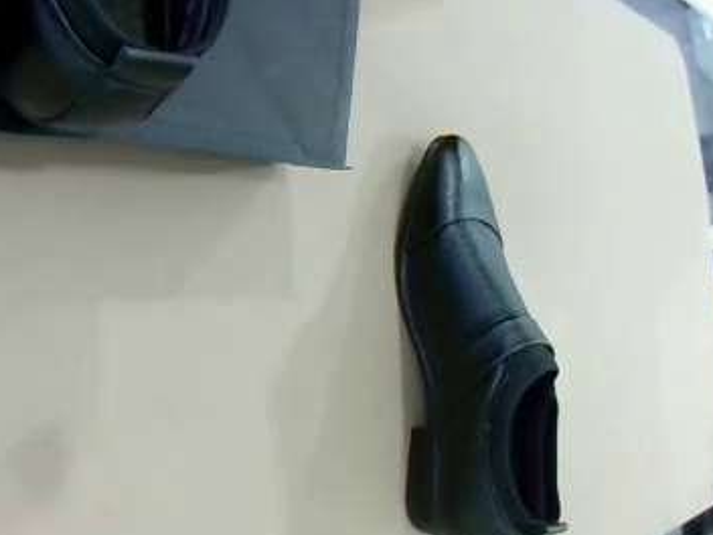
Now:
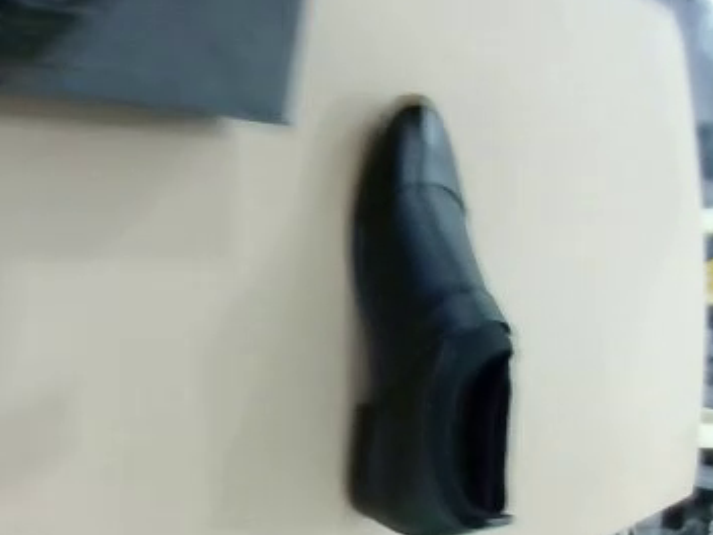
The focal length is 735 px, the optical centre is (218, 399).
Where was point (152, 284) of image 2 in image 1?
[225, 322]
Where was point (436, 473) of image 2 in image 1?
[494, 487]
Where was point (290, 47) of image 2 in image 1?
[347, 96]
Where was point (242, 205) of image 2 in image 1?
[301, 245]
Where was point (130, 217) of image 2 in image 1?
[202, 259]
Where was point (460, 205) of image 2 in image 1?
[498, 237]
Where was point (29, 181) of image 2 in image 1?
[108, 226]
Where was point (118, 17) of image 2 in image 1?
[196, 71]
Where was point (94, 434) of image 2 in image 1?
[176, 465]
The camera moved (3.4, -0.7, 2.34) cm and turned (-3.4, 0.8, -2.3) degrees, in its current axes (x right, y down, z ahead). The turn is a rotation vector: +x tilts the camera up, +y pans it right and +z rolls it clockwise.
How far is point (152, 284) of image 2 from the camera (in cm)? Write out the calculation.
Match in image 1: (225, 322)
Lens distortion: small
Corrected for the turn = (225, 322) rotated by (3.4, -0.8, 2.3) degrees = (219, 278)
Disparity in x = 219 - 152 = 67 px
Pixels from centre = 219 - 218 = 1 px
Depth = (focal length × move right - pixels from centre × move ahead) / disparity = (735 × 3.4 - 1 × 2.34) / 67 = (2499 - 2.34) / 67 = 2496.66 / 67 = 37.3 cm
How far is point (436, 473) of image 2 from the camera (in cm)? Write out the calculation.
Match in image 1: (494, 487)
Lens distortion: too large to triangulate
Estimated depth ≈ 38.4 cm
